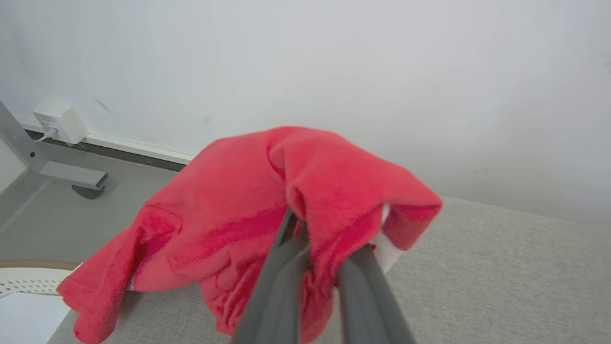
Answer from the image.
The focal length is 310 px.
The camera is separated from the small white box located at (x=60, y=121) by 0.72 m.
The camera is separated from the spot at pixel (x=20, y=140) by 0.70 m.
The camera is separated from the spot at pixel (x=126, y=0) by 0.47 m.
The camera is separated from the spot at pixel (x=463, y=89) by 0.43 m.
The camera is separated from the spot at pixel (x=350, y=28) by 0.41 m.
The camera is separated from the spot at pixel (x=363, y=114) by 0.50 m.
